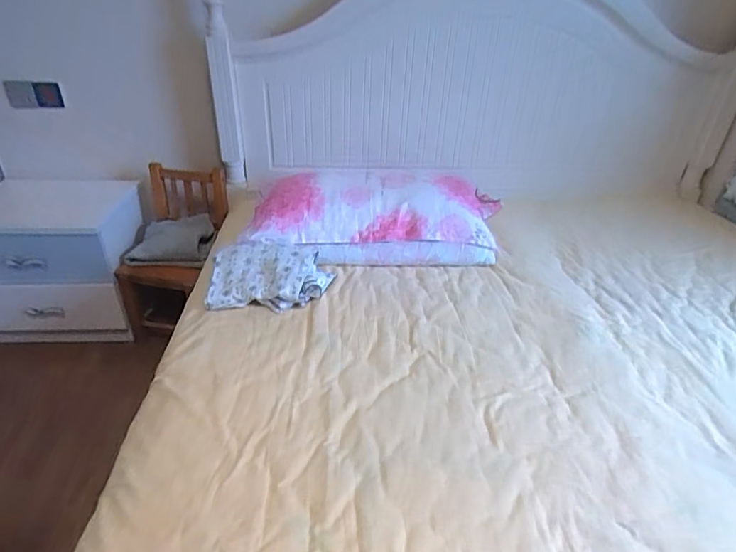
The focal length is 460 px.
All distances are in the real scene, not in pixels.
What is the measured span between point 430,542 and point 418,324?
52.7cm

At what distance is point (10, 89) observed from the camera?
64.19 inches

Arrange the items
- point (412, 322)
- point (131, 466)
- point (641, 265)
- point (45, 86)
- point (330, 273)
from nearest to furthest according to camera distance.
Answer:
point (131, 466) < point (412, 322) < point (330, 273) < point (641, 265) < point (45, 86)

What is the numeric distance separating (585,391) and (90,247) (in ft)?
4.79

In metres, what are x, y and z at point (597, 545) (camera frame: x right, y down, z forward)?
(0.338, 0.396, 0.679)

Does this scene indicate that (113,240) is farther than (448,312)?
Yes

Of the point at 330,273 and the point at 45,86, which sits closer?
the point at 330,273

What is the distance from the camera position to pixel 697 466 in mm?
799

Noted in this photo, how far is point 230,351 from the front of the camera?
1.03m

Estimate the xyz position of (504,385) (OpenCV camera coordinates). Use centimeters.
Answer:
(27.7, 22.2, 93.8)

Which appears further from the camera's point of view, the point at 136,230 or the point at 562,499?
the point at 136,230

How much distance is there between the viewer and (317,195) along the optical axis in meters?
1.34

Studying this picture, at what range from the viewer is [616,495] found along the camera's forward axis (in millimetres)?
743

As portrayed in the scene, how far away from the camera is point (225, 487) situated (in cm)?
73.2

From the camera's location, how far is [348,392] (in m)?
0.92

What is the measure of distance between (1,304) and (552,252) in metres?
1.81

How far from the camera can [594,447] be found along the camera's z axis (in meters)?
0.81

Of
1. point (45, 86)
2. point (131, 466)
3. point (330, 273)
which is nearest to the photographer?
point (131, 466)

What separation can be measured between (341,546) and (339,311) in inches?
22.58

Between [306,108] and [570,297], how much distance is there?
1.00 meters

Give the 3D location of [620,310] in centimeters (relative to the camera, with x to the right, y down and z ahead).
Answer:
(64.6, 8.8, 118.1)

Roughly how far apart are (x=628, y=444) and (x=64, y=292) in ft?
5.47

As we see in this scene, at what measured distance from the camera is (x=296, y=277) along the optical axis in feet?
3.67
